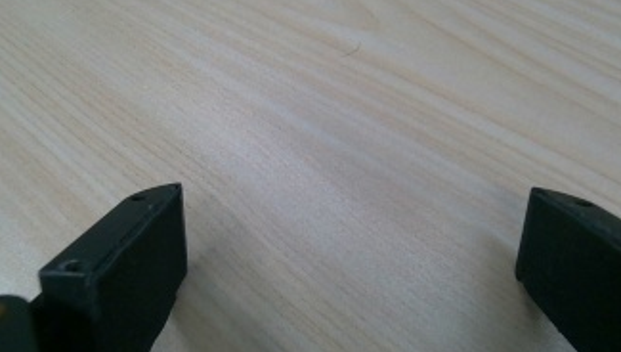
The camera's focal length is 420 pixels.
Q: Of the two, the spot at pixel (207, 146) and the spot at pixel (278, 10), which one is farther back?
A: The spot at pixel (278, 10).
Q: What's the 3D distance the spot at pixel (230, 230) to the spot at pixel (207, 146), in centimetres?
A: About 2.7 cm.
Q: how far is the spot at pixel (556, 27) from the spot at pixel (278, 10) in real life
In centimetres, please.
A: About 9.9 cm.
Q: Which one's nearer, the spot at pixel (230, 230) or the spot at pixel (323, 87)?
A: The spot at pixel (230, 230).
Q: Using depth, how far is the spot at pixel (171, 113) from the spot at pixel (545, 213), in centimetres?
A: About 10.3 cm.
